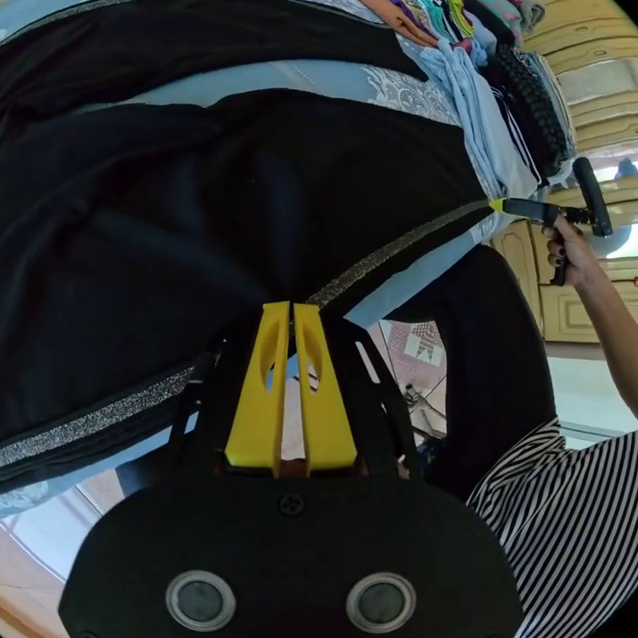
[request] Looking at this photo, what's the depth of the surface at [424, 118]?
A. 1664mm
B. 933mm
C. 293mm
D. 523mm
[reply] C
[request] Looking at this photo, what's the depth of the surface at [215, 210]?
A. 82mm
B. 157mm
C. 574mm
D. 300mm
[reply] B
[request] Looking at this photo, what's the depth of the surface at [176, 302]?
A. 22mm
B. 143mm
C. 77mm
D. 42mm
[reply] B
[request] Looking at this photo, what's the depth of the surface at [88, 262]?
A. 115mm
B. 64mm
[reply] A
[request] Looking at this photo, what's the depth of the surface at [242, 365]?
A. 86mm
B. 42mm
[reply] A
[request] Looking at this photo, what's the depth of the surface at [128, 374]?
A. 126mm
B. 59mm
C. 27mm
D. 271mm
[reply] A
